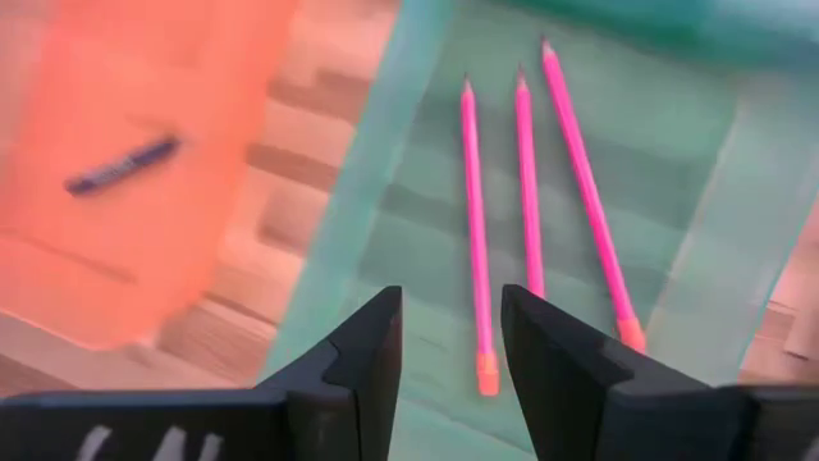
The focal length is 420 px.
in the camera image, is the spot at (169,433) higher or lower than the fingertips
lower
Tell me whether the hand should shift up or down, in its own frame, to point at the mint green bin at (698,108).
up
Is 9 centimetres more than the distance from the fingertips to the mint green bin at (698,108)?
no
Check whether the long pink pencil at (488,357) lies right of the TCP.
yes
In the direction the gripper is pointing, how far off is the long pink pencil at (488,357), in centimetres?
about 10.2 centimetres
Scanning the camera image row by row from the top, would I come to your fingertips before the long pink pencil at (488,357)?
yes
